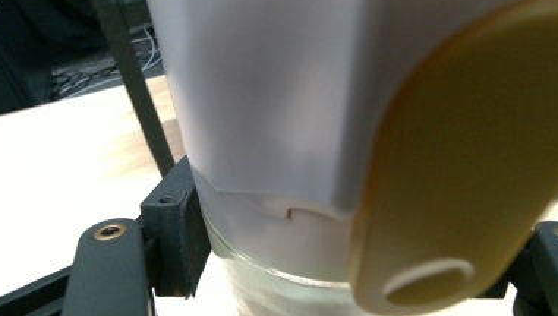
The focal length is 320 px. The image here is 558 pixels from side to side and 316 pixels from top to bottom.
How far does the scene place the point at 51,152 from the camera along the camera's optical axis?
372 mm

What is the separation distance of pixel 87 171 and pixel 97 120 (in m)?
0.109

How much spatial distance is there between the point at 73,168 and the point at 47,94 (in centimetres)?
165.8

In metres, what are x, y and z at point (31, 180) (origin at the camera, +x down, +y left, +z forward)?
(0.024, 0.256, 0.337)

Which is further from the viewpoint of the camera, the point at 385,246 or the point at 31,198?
the point at 31,198

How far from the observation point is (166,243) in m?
0.078

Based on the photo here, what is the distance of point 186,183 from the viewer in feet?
0.282

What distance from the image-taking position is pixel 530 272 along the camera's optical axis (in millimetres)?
68

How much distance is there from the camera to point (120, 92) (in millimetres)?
478

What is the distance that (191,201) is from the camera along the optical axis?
3.22 inches

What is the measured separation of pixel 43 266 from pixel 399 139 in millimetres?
304

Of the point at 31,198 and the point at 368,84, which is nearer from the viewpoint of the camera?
the point at 368,84

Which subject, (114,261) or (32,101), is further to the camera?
(32,101)

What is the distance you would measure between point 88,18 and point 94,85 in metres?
0.391

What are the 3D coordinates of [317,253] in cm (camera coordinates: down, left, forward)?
(2.0, -0.8, 6.6)

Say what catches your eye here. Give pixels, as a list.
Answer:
- glass jar (280, 300)

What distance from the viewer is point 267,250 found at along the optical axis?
7.1cm

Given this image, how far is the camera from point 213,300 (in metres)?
0.221
